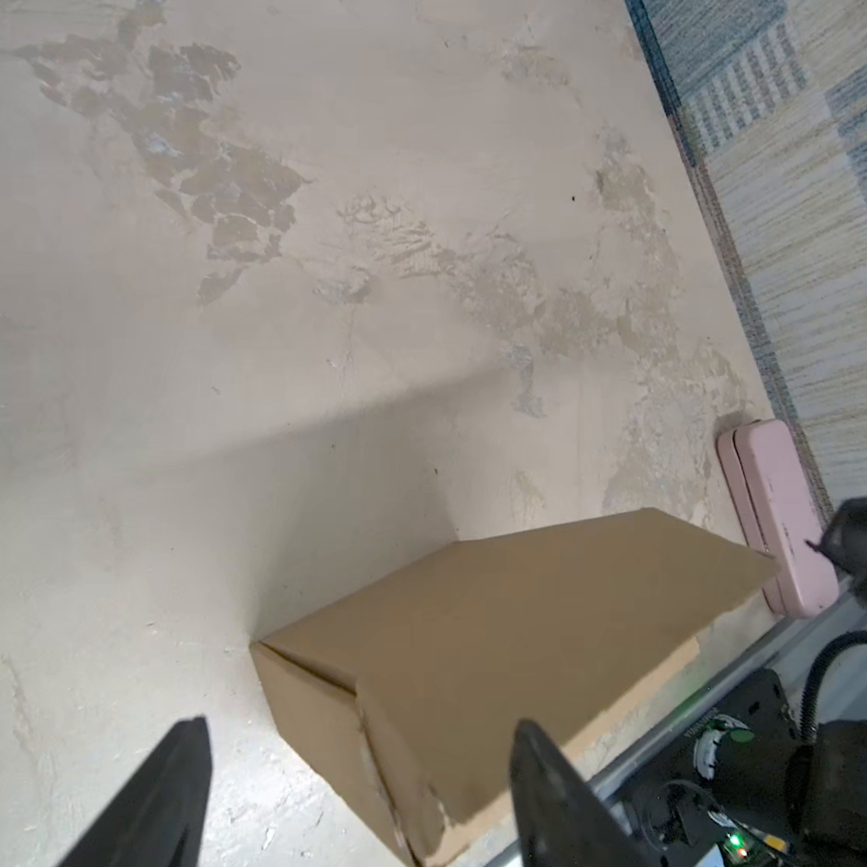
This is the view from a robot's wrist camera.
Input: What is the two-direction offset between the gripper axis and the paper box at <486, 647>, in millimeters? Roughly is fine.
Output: 46 millimetres to the right, 57 millimetres down.
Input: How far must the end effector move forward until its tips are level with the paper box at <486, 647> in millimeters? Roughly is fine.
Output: 78 millimetres.
